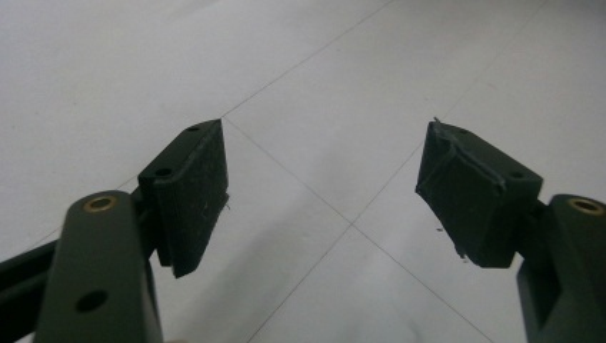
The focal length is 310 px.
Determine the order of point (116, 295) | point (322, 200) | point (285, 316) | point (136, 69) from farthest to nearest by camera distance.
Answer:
point (136, 69) → point (322, 200) → point (285, 316) → point (116, 295)

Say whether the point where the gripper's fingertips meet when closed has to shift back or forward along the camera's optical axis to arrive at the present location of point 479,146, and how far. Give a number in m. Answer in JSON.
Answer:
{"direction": "back", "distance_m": 0.020}

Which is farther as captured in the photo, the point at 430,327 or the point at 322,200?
the point at 322,200

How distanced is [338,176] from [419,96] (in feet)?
0.27

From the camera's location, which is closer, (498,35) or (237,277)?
(237,277)

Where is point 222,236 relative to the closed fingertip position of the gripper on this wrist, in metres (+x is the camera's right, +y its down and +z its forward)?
(-0.041, 0.034, 0.034)

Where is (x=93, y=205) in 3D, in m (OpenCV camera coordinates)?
(-0.051, 0.008, 0.075)

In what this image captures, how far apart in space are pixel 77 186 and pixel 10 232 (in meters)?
0.03

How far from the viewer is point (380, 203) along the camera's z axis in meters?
0.16

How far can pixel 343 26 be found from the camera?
0.748 feet

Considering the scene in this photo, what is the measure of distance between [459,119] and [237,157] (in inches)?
5.34

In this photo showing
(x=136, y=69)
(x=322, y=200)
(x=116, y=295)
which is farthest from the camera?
(x=136, y=69)

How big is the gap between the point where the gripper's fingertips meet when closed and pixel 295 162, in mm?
58

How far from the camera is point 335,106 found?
0.19m

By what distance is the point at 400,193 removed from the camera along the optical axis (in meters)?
0.16

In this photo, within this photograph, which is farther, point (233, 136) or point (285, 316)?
point (233, 136)

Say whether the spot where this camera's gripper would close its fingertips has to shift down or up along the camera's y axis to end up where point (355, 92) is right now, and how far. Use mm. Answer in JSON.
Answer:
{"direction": "up", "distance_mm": 45}

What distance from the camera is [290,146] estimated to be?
0.558 ft

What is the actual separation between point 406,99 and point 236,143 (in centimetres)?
10.9

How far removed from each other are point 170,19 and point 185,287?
0.18 m

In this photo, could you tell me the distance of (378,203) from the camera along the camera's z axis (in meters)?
0.16

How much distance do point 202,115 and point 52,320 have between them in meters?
0.14

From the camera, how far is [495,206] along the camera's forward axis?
0.07 metres

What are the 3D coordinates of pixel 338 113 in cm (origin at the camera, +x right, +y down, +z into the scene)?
(2.1, -3.5, 18.5)

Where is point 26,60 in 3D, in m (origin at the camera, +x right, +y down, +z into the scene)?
(-0.167, -0.067, 0.186)

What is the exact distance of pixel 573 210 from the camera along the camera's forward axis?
6.9cm

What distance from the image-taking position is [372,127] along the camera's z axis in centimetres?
18.1
